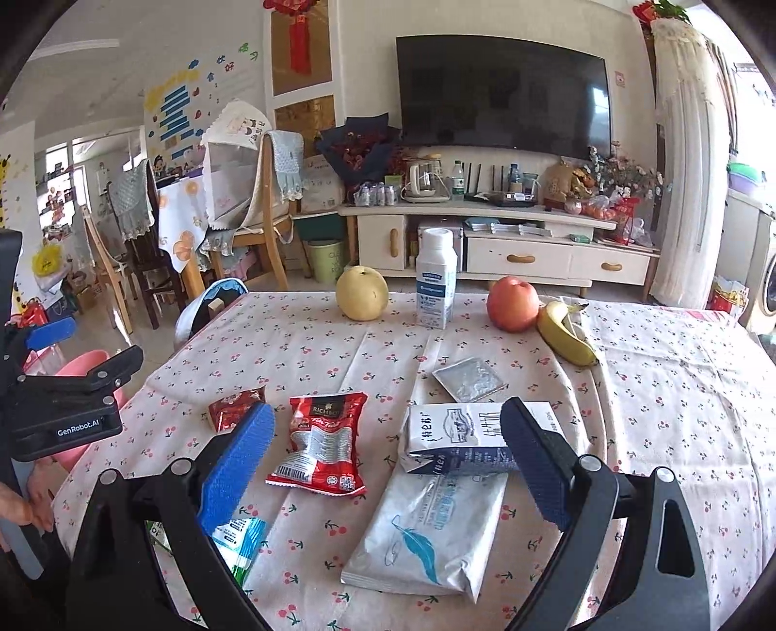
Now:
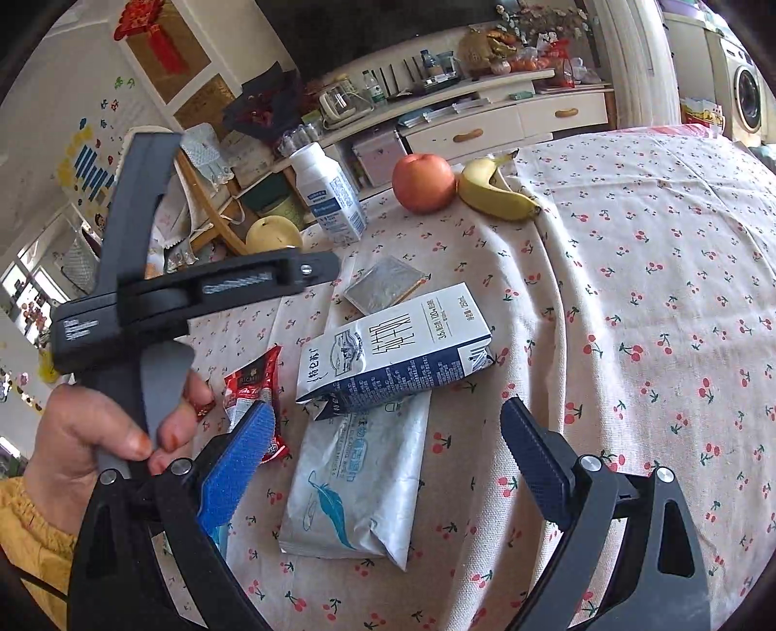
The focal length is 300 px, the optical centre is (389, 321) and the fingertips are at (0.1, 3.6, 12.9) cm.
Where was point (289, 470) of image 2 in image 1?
[364, 508]
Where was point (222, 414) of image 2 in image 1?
[289, 435]
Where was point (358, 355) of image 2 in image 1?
[472, 431]
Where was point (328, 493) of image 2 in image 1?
[415, 536]
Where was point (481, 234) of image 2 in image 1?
[554, 367]
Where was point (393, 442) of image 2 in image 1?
[480, 505]
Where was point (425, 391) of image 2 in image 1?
[506, 472]
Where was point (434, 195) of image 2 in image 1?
[521, 319]
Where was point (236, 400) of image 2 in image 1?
[310, 426]
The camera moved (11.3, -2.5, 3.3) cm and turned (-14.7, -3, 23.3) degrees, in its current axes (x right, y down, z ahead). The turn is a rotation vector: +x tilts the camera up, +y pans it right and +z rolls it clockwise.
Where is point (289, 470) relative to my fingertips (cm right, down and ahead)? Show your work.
In image 1: (364, 508)
Lens distortion: too large to triangulate
Depth ≈ 19.8 cm
Right of the camera ≈ -7.6 cm
Down from the camera ≈ 11.3 cm
Offset = (right, down, depth) - fingertips = (-7.6, 11.3, 19.8) - (0.1, 3.6, 12.9) = (-7.7, 7.7, 6.9) cm
Between the fingers? no
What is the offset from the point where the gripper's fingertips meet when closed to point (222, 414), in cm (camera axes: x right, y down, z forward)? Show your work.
In image 1: (289, 435)
Lens distortion: too large to triangulate
Depth ≈ 27.1 cm
Right of the camera ≈ -17.7 cm
Down from the camera ≈ 9.9 cm
Offset = (right, down, depth) - fingertips = (-17.7, 9.9, 27.1) - (0.1, 3.6, 12.9) = (-17.8, 6.3, 14.2) cm
Between the fingers? no
